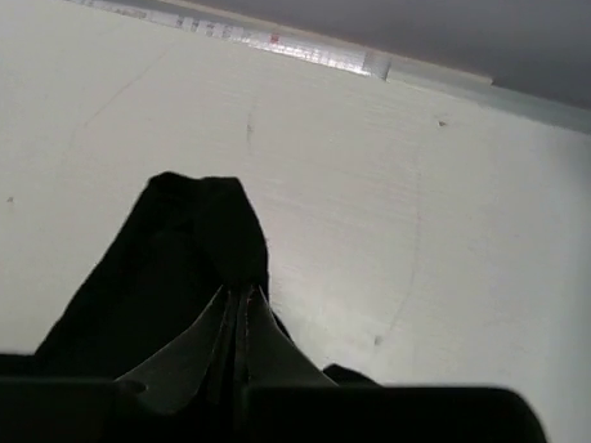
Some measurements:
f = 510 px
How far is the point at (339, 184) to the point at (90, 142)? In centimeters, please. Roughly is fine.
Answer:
Straight line: 18 cm.
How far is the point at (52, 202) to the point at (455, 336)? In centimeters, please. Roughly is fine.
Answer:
Straight line: 28 cm.
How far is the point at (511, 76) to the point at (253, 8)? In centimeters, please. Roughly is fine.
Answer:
Straight line: 19 cm.
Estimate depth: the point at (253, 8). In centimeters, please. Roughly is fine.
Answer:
Roughly 38 cm from the viewpoint.
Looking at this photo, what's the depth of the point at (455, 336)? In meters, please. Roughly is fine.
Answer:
Around 0.31 m.
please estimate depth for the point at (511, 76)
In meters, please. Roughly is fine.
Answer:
Close to 0.36 m.
